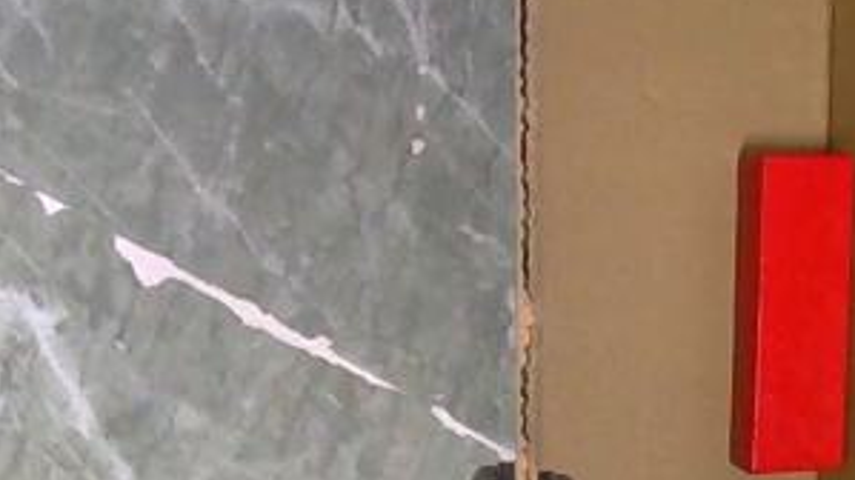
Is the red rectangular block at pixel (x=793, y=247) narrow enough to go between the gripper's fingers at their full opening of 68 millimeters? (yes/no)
Yes
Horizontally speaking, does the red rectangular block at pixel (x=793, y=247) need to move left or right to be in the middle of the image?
Left
